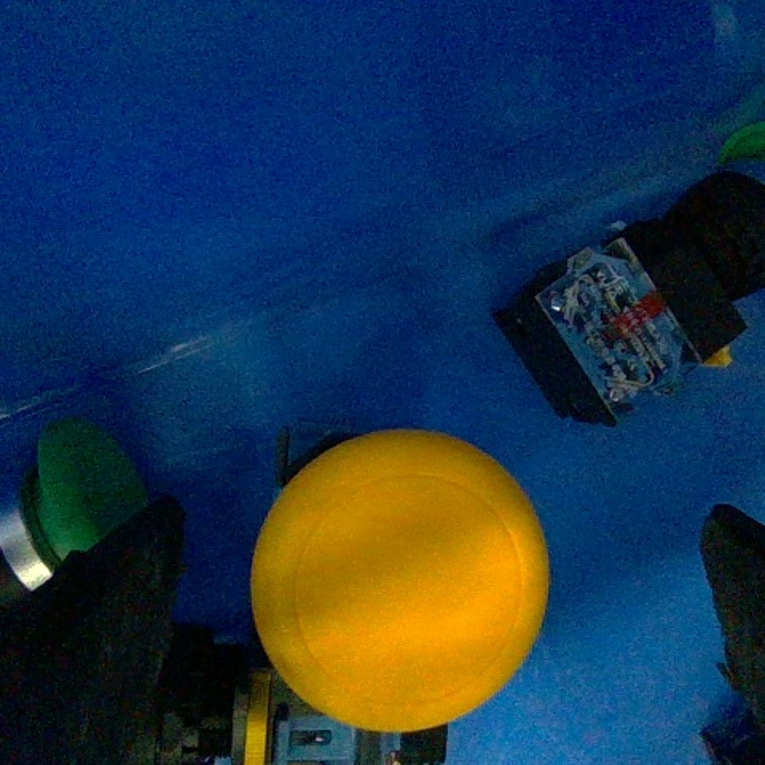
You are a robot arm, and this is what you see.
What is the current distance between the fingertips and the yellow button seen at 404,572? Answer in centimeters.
Around 2.3 cm, I'd say.
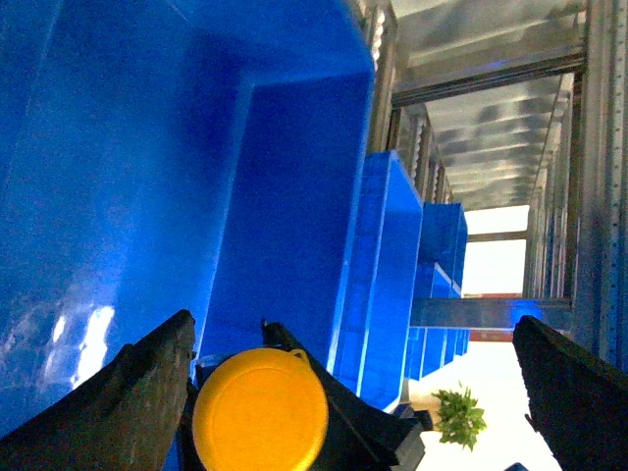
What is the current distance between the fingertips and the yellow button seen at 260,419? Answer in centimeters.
Around 3.9 cm, I'd say.
